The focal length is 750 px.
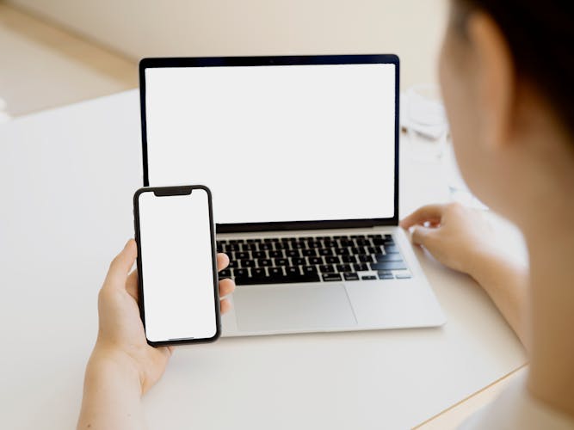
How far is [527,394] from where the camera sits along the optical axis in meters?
0.52

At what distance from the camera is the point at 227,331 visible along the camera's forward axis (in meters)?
0.90

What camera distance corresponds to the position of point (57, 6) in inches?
150

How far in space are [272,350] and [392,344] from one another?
145 millimetres

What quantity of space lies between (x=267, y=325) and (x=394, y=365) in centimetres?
16

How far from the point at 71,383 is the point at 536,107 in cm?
61

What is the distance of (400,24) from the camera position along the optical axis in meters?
2.36

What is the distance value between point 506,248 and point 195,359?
1.59 ft

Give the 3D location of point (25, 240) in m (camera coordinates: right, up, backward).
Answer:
(-0.37, -0.04, -1.06)

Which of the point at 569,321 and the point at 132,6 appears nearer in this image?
the point at 569,321

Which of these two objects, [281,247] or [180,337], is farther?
[281,247]

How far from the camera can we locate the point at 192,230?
88 cm

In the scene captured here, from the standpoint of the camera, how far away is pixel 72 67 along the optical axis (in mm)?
3378

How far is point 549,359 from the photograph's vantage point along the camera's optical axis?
49cm

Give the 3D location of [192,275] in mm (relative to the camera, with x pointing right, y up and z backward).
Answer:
(-110, -70, -868)

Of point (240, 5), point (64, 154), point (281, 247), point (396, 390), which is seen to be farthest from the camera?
point (240, 5)

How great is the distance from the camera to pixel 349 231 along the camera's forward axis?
3.56ft

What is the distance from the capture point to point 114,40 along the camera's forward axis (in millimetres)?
3514

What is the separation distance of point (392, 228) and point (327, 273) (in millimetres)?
150

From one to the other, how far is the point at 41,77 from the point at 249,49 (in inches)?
39.2

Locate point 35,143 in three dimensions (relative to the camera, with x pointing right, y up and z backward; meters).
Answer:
(-0.44, 0.12, -1.30)

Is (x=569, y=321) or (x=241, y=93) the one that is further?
(x=241, y=93)

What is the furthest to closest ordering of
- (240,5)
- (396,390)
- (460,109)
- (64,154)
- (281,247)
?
(240,5) > (64,154) > (281,247) > (396,390) > (460,109)
